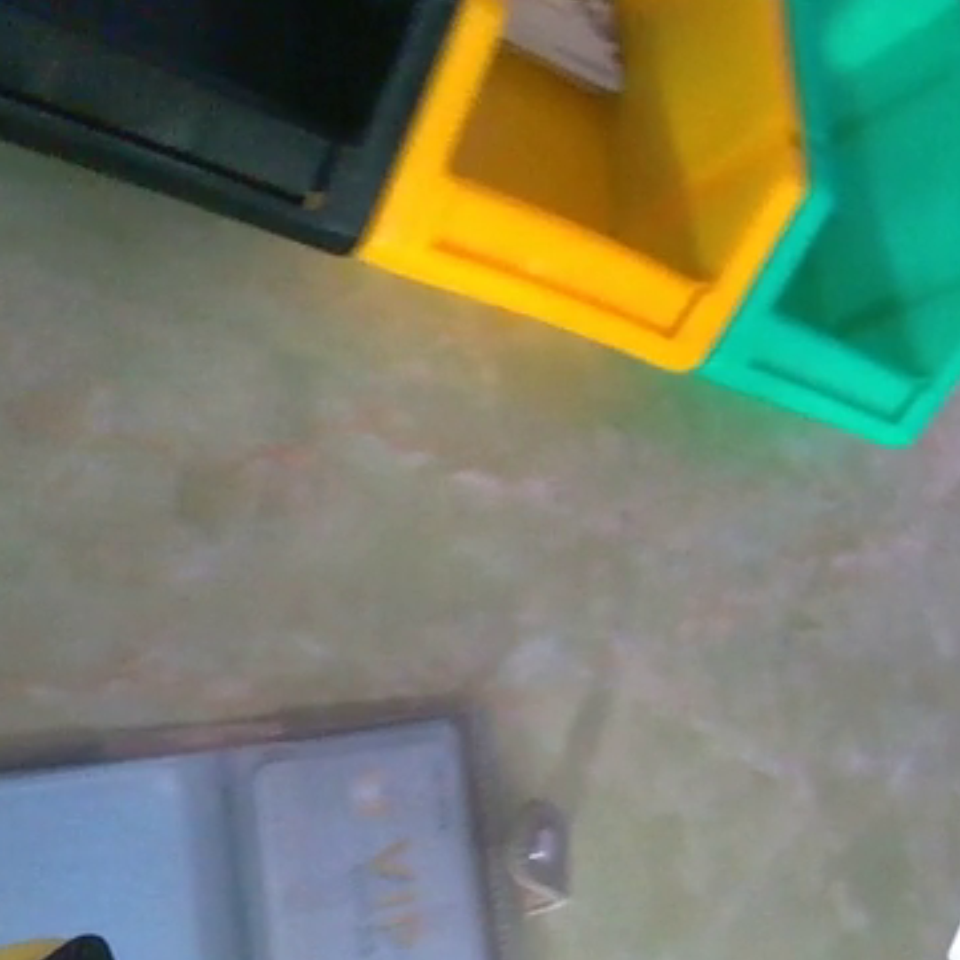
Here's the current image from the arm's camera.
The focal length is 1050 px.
Which thirds line could the black plastic bin near (67, 78) reach without crossing the centre of the frame: left or right?
1: right 2: left
Answer: 2: left
Would the horizontal pixel coordinate of the centre be smaller than that of the black plastic bin near (67, 78)?
1: yes 2: no
Answer: 2: no
